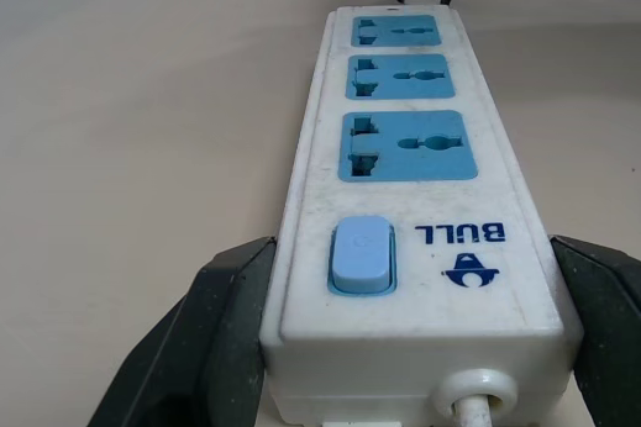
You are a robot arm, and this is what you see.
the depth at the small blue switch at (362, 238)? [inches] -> The small blue switch at (362, 238) is at a depth of 3.7 in.
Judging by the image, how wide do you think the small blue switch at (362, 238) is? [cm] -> The small blue switch at (362, 238) is roughly 1.1 cm across.
